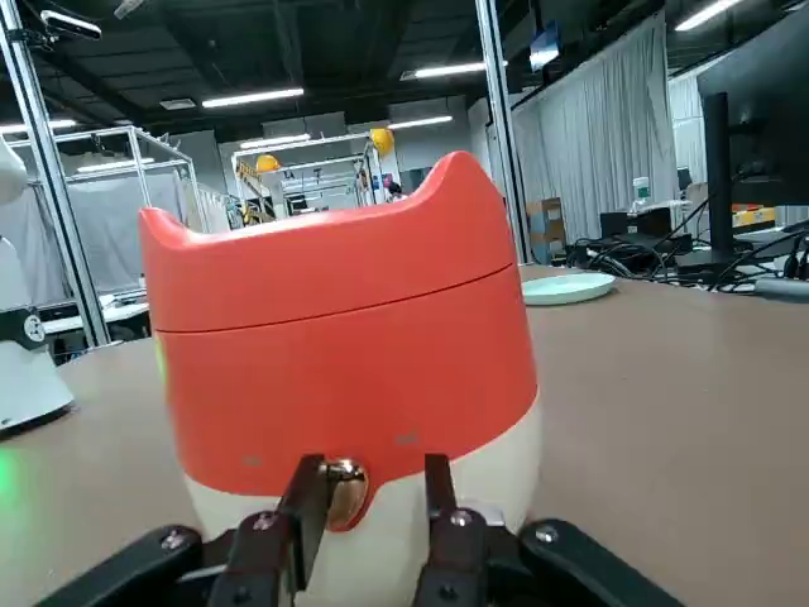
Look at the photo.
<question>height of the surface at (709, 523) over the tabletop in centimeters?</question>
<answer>0.0 centimetres</answer>
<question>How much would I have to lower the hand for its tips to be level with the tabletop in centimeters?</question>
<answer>9.5 centimetres</answer>
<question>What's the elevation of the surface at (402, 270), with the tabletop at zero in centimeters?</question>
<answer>15.7 centimetres</answer>
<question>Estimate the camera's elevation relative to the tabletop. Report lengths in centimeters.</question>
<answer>17.1 centimetres</answer>
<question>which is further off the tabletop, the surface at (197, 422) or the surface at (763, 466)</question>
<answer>The surface at (197, 422)</answer>
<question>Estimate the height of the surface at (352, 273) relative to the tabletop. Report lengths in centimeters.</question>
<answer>15.9 centimetres</answer>
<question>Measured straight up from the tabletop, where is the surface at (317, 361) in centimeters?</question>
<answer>13.3 centimetres</answer>
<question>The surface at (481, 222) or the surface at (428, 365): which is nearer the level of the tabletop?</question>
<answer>The surface at (428, 365)</answer>
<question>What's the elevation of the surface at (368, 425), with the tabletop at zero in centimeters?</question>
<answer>10.8 centimetres</answer>
